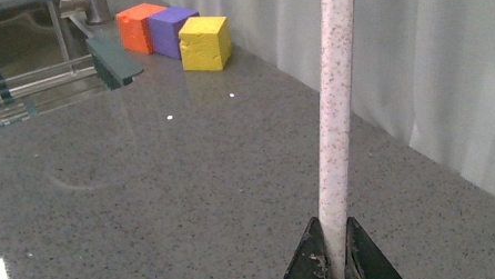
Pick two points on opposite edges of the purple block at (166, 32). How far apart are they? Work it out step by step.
Real size ≈ 7.7 cm
Endpoints: (158, 52), (177, 7)
Apparent size = √((177 − 158)² + (52 − 7)²) = 49 px
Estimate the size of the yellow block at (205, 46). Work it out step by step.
Real size ≈ 7.9 cm
Endpoints: (205, 17), (205, 70)
Apparent size = 70 − 17 = 53 px
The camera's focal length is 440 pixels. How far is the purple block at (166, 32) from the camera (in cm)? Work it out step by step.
Depth = focal length × real size / apparent size = 440 × 7.7 / 49 = 69.1 cm
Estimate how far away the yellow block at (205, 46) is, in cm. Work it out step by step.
Depth = focal length × real size / apparent size = 440 × 7.9 / 53 = 65.6 cm
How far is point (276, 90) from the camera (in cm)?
60.0
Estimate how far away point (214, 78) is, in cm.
64.3
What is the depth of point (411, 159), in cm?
46.3
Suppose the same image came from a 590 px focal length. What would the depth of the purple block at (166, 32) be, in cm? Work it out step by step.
Depth = focal length × real size / apparent size = 590 × 7.7 / 49 = 92.7 cm
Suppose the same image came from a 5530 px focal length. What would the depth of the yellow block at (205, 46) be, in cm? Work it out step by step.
Depth = focal length × real size / apparent size = 5530 × 7.9 / 53 = 824.3 cm
